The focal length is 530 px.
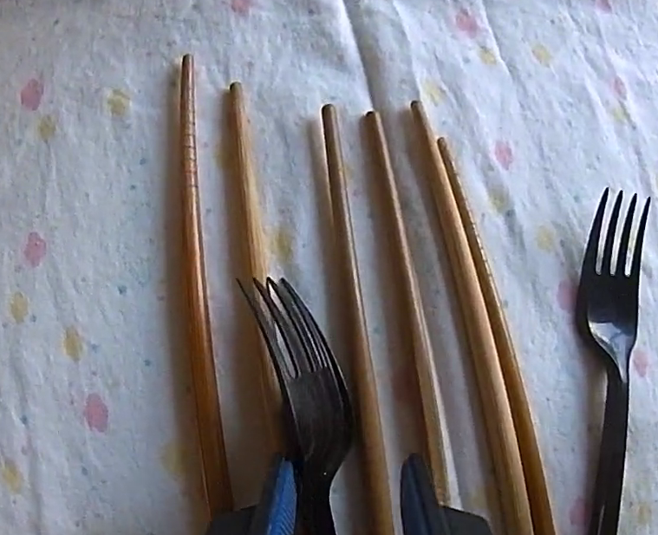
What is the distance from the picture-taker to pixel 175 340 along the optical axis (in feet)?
0.45

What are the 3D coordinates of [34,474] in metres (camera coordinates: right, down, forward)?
(-0.083, 0.055, 0.124)

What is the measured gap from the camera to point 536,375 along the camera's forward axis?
0.15 m

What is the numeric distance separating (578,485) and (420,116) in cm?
12.6

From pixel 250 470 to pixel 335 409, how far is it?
0.03m

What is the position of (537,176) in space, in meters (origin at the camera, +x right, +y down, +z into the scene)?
(0.067, -0.031, 0.164)

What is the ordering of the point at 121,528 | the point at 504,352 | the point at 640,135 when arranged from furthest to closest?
the point at 640,135, the point at 504,352, the point at 121,528

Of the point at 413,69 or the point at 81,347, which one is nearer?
the point at 81,347

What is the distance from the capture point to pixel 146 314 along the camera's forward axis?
13.8 cm

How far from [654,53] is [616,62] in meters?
0.03

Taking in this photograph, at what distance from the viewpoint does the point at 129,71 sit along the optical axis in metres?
0.15

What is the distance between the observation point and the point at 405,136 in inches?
6.18

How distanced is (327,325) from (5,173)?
10.7 centimetres

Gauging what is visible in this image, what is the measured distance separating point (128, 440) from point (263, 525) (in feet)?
0.21

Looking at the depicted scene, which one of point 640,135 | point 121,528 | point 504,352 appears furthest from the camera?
point 640,135

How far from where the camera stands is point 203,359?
13.5 centimetres

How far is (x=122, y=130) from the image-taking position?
145mm

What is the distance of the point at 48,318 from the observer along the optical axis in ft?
0.44

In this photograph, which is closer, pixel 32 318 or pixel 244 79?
pixel 32 318

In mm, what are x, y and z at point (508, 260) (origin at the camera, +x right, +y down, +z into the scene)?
(54, -3, 157)

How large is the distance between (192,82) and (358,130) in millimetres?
51

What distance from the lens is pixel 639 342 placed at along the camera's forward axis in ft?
0.53

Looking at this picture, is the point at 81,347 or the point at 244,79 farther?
the point at 244,79
